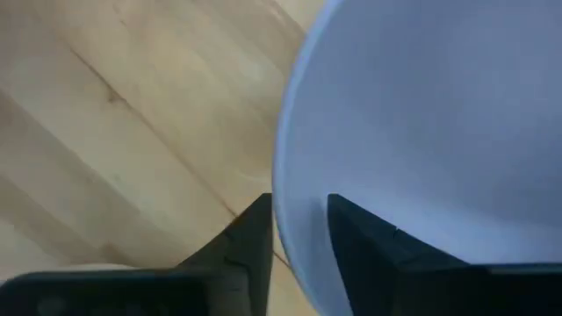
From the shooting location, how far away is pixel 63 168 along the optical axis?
162 millimetres

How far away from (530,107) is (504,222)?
5.8 centimetres

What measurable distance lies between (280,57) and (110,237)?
14.5 centimetres

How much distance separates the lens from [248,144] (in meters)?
0.149

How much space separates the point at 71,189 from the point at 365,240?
17.1 centimetres

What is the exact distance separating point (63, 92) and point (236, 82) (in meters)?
0.094

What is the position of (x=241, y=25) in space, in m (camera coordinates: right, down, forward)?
(-0.018, -0.062, 0.134)

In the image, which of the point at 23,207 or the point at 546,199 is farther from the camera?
the point at 23,207

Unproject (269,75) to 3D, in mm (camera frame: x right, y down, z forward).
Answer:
(-6, -39, 139)

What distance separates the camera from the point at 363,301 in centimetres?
7.6

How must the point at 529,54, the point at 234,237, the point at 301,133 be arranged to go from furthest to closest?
the point at 529,54 > the point at 301,133 > the point at 234,237

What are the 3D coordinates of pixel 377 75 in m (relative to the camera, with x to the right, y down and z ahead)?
(0.040, -0.034, 0.119)

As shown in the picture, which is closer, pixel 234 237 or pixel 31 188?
pixel 234 237

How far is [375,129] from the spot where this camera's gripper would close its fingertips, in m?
0.050

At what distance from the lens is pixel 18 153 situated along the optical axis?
6.38 inches

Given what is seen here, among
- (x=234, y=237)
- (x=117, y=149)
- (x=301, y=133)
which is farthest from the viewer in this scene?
(x=117, y=149)

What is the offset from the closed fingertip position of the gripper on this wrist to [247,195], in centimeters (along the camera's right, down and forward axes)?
(-2.9, 0.2, 4.7)

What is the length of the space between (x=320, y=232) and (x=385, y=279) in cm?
4.2

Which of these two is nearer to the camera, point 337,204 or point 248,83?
point 337,204

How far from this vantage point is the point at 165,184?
0.159 meters

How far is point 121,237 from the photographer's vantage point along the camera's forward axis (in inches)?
6.72

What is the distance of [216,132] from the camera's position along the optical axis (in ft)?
0.488

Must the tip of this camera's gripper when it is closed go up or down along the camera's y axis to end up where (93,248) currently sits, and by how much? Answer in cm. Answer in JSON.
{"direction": "down", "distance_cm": 3.8}

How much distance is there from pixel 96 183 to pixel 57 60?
0.224ft

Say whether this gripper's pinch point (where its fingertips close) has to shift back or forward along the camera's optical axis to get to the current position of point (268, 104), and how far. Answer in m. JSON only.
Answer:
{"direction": "forward", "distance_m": 0.033}

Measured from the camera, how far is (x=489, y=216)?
14.5 cm

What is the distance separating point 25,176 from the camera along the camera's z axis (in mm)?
166
